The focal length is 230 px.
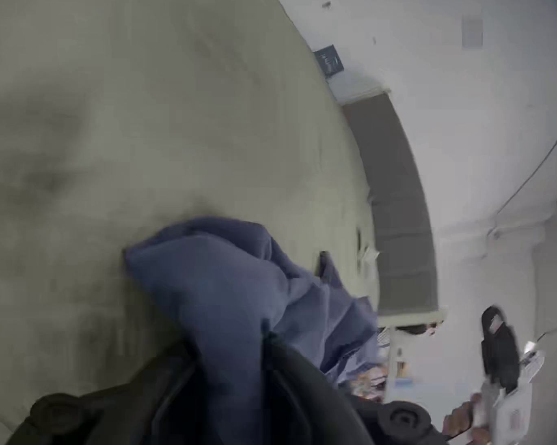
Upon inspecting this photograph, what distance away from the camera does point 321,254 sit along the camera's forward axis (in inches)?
12.21

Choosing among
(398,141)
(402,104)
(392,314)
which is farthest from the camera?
(402,104)

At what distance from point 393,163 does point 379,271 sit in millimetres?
500

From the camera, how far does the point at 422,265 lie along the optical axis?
2.773 feet

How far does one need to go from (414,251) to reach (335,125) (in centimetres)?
60.3

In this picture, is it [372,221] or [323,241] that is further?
[372,221]

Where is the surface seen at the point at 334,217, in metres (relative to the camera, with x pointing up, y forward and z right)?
(0.010, 0.417, 0.103)

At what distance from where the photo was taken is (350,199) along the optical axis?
618mm

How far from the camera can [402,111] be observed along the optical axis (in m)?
1.34

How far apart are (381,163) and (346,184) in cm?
56.8

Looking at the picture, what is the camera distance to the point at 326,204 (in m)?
0.37

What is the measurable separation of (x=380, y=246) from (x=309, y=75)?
713 mm

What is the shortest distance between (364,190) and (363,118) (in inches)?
19.44

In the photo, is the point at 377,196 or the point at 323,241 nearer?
the point at 323,241

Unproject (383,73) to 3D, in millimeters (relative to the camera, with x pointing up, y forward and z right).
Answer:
(828, 1063, 631)

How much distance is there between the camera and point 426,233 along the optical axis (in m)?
0.87

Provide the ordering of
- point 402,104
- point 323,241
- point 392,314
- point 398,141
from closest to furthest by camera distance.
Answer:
1. point 323,241
2. point 392,314
3. point 398,141
4. point 402,104

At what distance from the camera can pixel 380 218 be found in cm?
96.0

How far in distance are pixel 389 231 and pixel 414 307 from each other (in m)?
0.33

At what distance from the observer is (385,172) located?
1.00m

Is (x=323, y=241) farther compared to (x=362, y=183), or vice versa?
(x=362, y=183)

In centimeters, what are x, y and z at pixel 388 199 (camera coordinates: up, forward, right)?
(10.3, 96.8, 49.4)
